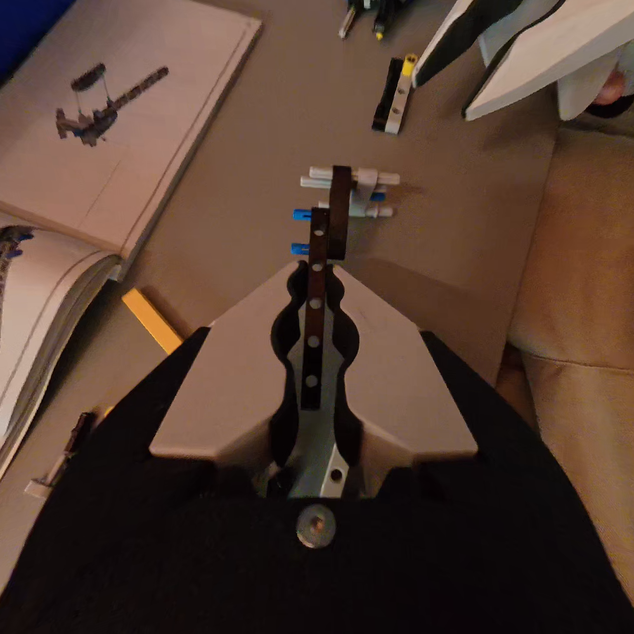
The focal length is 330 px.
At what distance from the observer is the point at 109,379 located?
158 mm

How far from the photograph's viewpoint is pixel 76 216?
0.574ft

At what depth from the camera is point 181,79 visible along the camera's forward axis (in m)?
0.200

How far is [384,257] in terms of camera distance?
0.571 ft

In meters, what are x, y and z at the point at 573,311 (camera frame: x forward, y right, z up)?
(0.192, 0.150, 0.004)

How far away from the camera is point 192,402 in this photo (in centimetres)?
7.5

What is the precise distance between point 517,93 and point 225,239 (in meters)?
0.144

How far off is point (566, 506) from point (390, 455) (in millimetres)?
30

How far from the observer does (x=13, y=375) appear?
143 mm

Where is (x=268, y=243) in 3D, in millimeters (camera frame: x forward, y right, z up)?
(176, -26, 41)

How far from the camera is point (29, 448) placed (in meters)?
0.150

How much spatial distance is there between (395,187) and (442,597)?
7.12 inches

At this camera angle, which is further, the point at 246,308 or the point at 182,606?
the point at 246,308

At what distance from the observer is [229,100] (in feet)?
0.656

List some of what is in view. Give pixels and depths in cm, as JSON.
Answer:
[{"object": "black holed beam", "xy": [315, 322], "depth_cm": 12.7}]

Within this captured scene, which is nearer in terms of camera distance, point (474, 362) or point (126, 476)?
point (126, 476)

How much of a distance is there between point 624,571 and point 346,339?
186 millimetres
